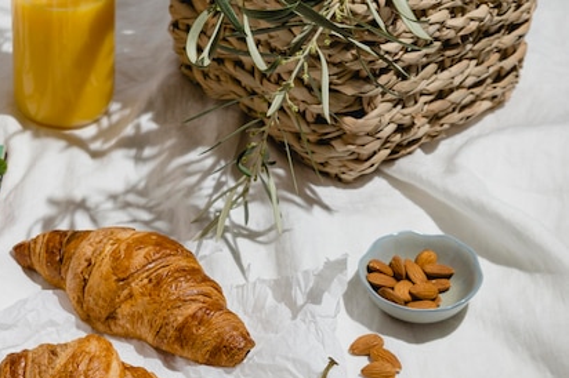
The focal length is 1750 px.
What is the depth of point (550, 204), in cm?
113.9
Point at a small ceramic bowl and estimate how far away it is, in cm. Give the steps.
Position in the image: (445, 255)
Edge pixels: (359, 262), (481, 283)
Size in pixels = √((481 - 359)² + (283 - 262)²) = 124 px
True size ≈ 7.6 cm
Depth = focal length · true size / size in pixels = 1750 · 7.6 / 124 = 107.3 cm
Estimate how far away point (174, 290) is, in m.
1.03
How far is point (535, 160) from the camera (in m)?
1.16
